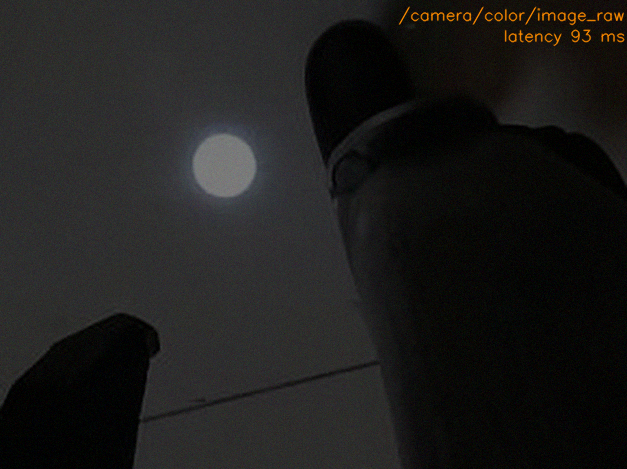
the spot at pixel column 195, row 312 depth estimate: 64cm
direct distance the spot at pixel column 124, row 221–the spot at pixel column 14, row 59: 13cm
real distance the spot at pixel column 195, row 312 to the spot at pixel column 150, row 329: 53cm
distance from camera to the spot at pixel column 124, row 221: 62cm
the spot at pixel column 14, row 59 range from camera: 58cm
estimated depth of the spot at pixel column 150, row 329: 11cm
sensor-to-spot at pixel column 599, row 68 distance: 57cm
